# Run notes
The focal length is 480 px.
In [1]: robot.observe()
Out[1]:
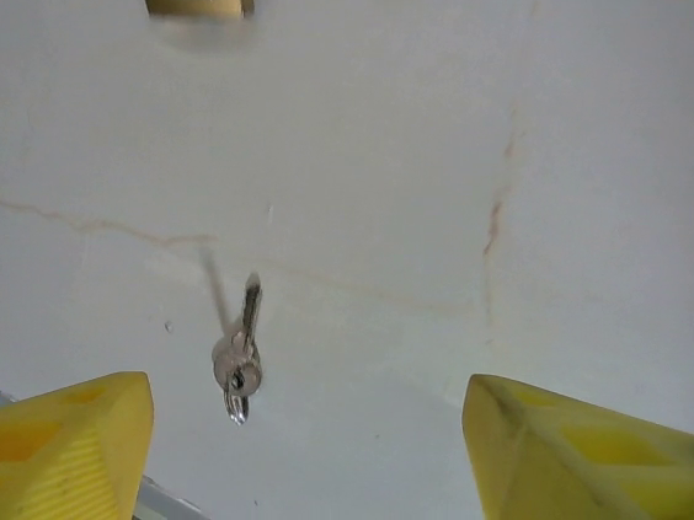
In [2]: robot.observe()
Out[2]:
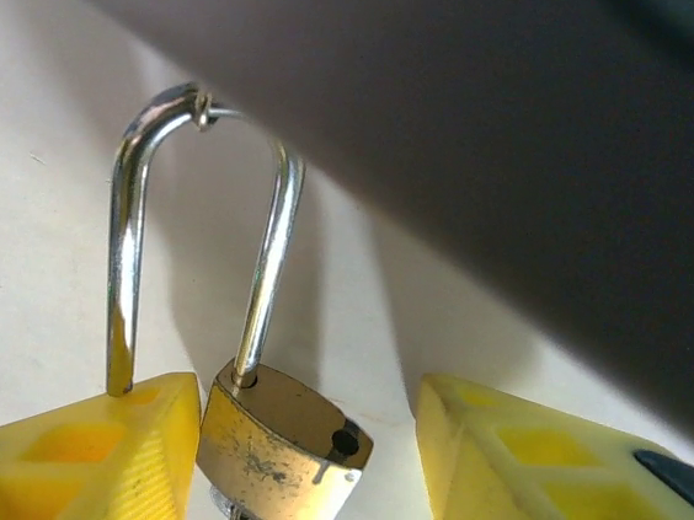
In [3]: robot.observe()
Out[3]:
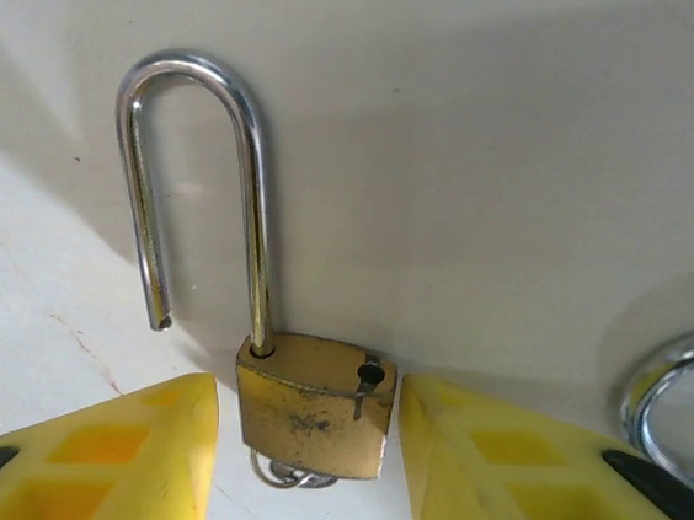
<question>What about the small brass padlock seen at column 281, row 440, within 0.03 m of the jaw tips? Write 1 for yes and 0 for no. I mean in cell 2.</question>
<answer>1</answer>
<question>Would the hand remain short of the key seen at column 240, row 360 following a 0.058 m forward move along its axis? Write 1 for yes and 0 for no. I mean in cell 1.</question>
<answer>0</answer>
